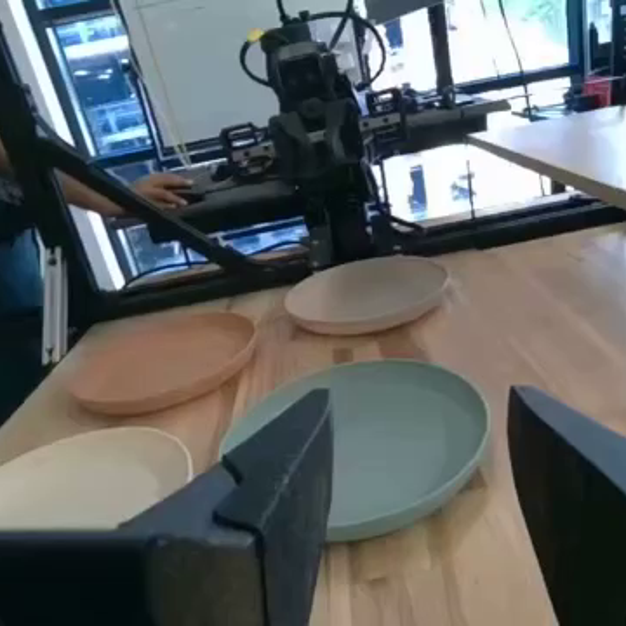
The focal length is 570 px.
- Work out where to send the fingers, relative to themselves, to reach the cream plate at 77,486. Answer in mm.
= 224 to the left, 207 down and 243 forward
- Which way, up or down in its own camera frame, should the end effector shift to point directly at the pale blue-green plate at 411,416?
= down
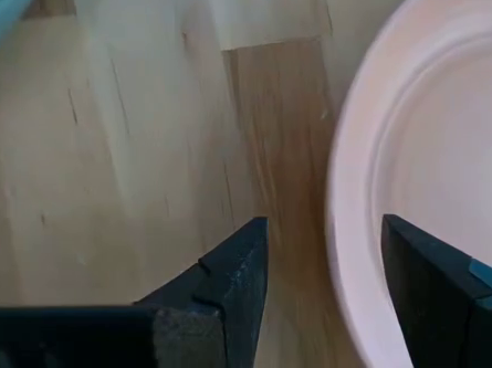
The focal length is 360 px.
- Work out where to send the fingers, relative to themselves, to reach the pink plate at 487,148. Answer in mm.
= 74 to the right, 9 up and 53 forward
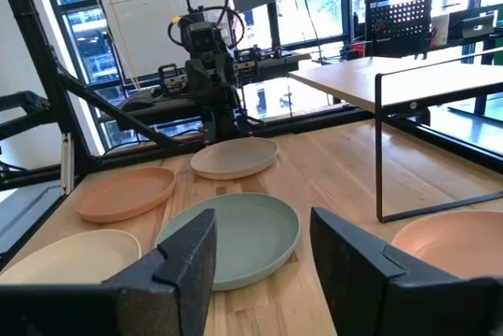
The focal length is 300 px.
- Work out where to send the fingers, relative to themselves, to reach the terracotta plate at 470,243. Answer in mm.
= 240 to the right, 131 down and 174 forward
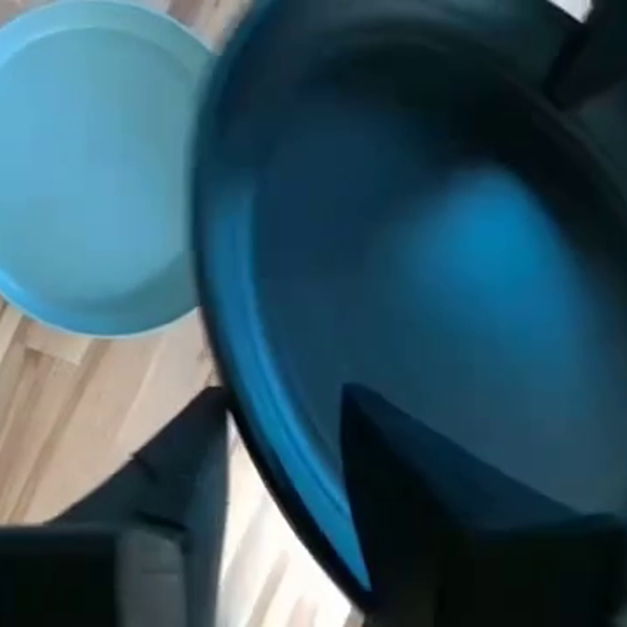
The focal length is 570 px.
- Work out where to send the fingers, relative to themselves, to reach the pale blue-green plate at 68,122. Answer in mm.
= 104 to the left, 45 up and 238 forward
